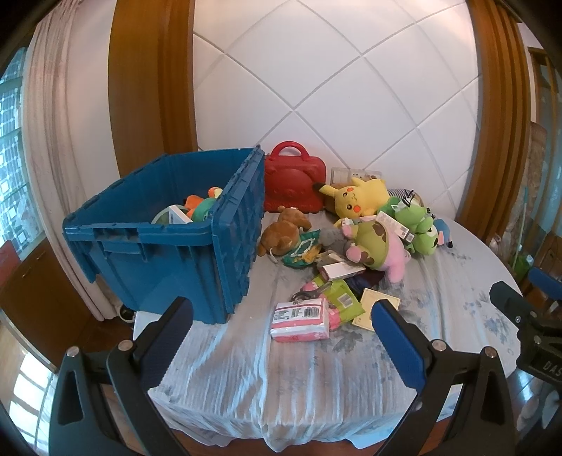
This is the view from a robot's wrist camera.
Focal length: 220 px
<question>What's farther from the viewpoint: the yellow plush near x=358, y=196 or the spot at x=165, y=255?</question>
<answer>The yellow plush near x=358, y=196</answer>
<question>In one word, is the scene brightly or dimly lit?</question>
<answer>Brightly</answer>
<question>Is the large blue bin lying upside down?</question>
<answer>No, the blue bin is upright with its open top facing up.</answer>
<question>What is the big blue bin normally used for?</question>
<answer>Holding and carrying items</answer>
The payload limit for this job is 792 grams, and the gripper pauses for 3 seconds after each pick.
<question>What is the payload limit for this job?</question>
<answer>The payload limit for this job is 792 grams.</answer>
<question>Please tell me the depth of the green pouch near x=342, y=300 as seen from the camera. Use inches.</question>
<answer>19 inches</answer>
